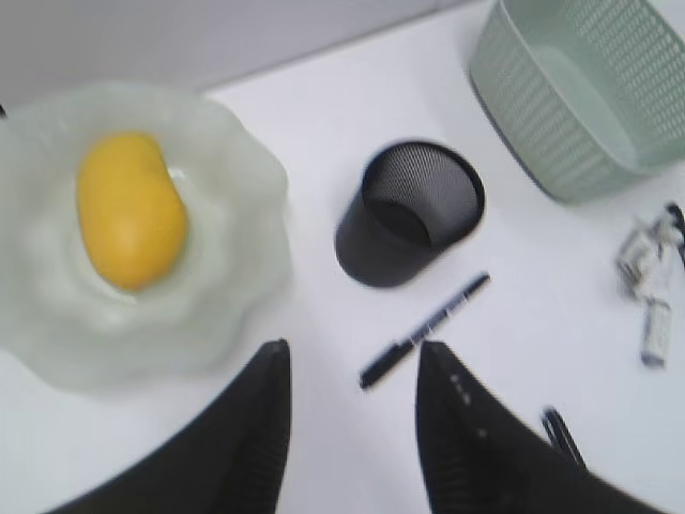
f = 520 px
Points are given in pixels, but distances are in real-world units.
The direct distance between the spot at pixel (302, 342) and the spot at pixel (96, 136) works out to 20.8 centimetres.
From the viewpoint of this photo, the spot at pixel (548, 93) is 40.7 centimetres away.
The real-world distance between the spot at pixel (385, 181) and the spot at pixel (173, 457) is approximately 32.9 centimetres.
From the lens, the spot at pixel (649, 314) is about 44.8 centimetres away.
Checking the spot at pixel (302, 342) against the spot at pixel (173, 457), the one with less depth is the spot at pixel (173, 457).
